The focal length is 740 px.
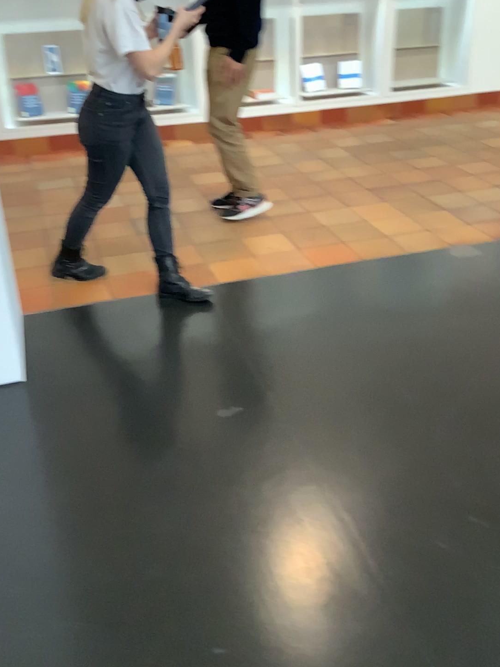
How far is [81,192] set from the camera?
3275 mm

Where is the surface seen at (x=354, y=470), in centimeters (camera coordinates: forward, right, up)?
(227, 32, -41)

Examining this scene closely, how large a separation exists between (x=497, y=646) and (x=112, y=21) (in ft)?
7.88

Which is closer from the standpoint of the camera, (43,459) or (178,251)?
(43,459)

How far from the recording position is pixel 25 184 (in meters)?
4.88

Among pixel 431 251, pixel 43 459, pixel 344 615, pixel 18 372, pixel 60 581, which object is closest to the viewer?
pixel 344 615

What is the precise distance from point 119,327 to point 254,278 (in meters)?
0.73

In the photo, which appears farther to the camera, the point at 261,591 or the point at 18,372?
the point at 18,372

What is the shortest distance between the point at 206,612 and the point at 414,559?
55cm

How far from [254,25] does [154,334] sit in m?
1.71

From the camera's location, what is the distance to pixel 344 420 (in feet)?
8.16

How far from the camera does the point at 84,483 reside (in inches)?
88.0

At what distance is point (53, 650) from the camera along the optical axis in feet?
5.68

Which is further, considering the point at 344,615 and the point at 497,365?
the point at 497,365

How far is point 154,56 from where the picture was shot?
2.85 m

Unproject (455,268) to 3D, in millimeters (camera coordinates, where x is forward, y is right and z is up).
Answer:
(3514, 984, 311)

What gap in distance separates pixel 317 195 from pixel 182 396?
230 centimetres

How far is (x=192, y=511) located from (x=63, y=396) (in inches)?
30.5

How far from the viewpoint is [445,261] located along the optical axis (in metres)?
3.59

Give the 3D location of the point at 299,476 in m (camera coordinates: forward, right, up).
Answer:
(2.25, 0.15, -0.43)

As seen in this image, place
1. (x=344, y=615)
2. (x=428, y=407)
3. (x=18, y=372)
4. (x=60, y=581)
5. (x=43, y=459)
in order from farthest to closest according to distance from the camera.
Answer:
(x=18, y=372), (x=428, y=407), (x=43, y=459), (x=60, y=581), (x=344, y=615)

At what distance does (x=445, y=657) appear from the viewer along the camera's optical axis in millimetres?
1691

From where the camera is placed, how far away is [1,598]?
6.12 ft
